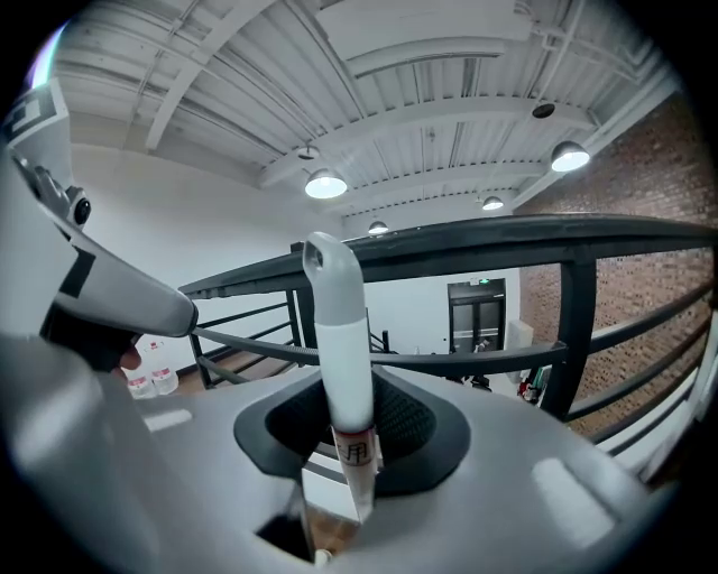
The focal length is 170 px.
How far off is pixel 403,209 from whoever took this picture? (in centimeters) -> I'd say 504.3 cm.
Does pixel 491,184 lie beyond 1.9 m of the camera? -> Yes
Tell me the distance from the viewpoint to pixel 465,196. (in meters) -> 4.339 m.
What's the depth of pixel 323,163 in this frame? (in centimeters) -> 264.9 cm from the camera.
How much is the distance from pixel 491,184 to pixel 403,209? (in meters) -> About 2.770 m.
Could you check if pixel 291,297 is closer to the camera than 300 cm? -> Yes
